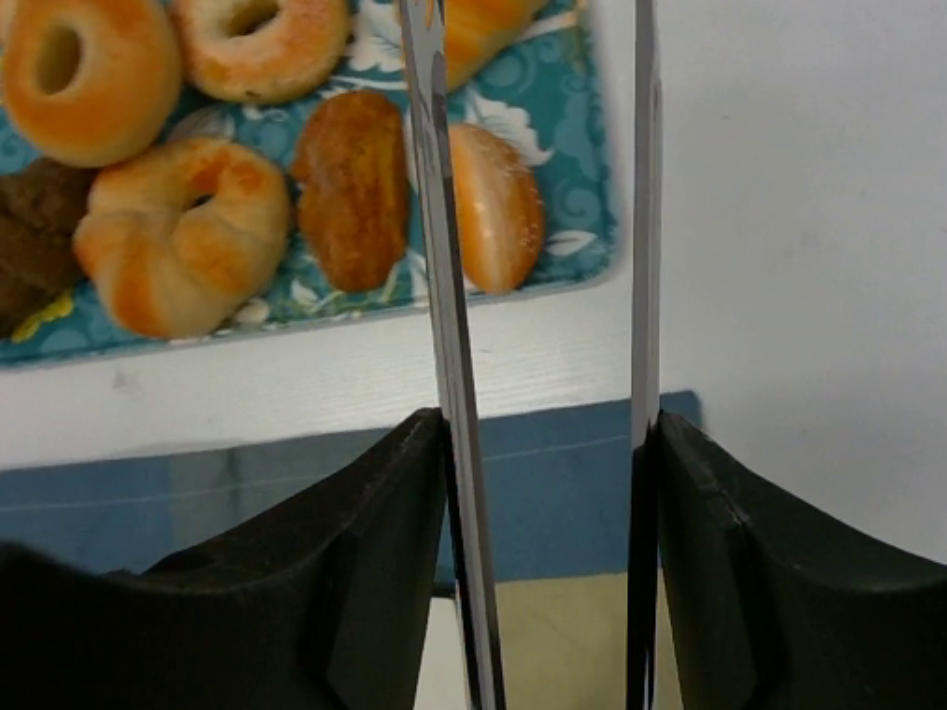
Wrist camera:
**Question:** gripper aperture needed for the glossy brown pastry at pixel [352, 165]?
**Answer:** ~2.1 inches

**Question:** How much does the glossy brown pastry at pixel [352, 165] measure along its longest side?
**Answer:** ~3.9 inches

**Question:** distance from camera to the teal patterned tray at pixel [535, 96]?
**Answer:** ~15.2 inches

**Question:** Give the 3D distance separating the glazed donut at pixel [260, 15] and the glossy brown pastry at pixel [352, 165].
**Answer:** ~4.1 inches

